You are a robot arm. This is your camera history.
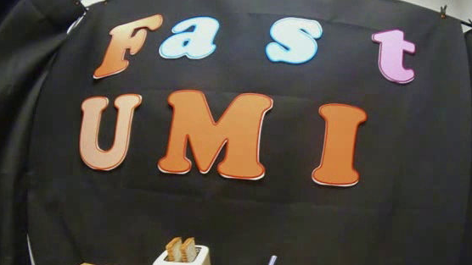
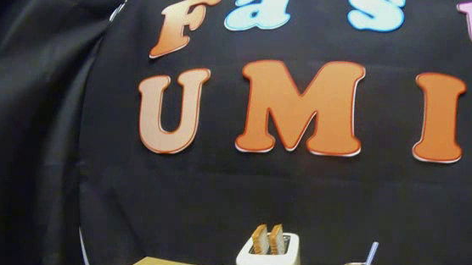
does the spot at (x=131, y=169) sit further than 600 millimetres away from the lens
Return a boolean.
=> True
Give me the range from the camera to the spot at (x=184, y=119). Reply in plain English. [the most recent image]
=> The spot at (x=184, y=119) sits about 950 millimetres away.
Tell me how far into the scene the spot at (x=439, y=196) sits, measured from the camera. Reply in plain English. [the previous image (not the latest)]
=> It's about 758 millimetres away.
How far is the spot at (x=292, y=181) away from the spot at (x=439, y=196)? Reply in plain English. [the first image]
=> Best guess: 537 millimetres.
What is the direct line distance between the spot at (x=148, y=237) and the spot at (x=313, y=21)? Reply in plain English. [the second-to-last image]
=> They're about 1096 millimetres apart.
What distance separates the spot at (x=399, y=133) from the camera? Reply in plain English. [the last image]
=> Around 672 millimetres.
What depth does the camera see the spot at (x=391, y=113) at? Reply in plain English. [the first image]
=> It's roughly 872 millimetres from the lens.
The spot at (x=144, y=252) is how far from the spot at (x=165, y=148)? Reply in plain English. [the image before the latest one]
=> My estimate is 426 millimetres.
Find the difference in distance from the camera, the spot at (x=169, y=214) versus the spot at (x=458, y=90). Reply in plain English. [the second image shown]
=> Approximately 301 millimetres.
